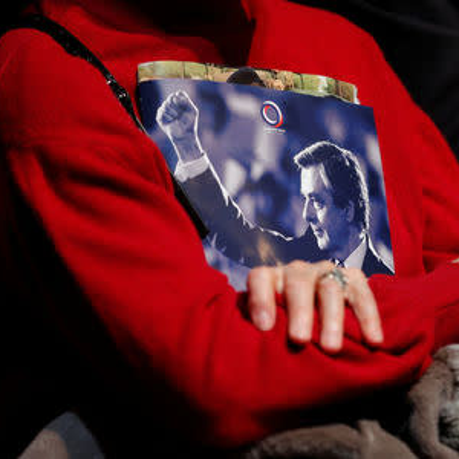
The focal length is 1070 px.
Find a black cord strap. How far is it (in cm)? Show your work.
Position in the image: (110, 83)
Opposite edges: (40, 14), (207, 233)
Size in the image = √((207 − 40)² + (233 − 14)²) = 275 px
Real size ≈ 18.2 cm
Depth = focal length × real size ÷ size in the image = 1070 × 18.2 ÷ 275 = 70.8 cm
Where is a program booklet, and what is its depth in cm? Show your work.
Position in the image: (270, 166)
Opposite edges: (138, 71), (392, 251)
Size in the image = √((392 − 138)² + (251 − 71)²) = 311 px
Real size ≈ 21.5 cm
Depth = focal length × real size ÷ size in the image = 1070 × 21.5 ÷ 311 = 74.0 cm
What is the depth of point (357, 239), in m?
0.760
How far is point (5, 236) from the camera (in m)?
0.669
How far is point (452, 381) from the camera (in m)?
0.621
